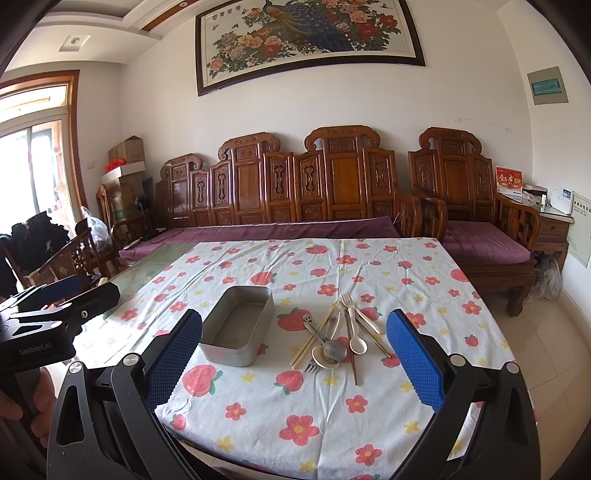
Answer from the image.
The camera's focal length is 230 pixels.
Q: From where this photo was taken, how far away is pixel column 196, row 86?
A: I'd say 1465 mm.
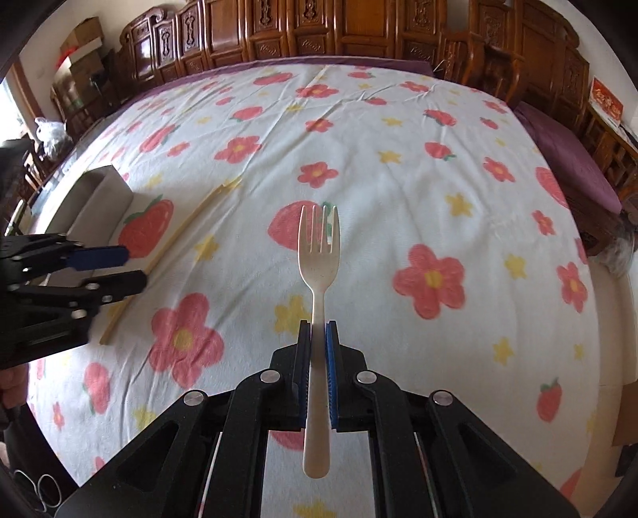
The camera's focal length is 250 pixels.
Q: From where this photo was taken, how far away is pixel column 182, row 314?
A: I'd say 160 mm.
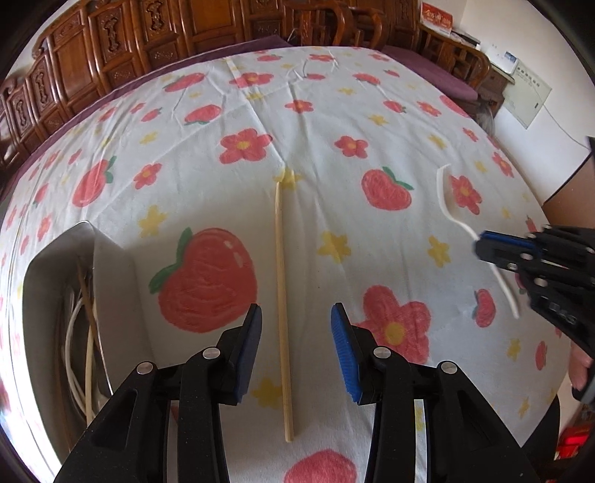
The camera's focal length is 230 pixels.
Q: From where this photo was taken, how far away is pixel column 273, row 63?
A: I'd say 310 mm.
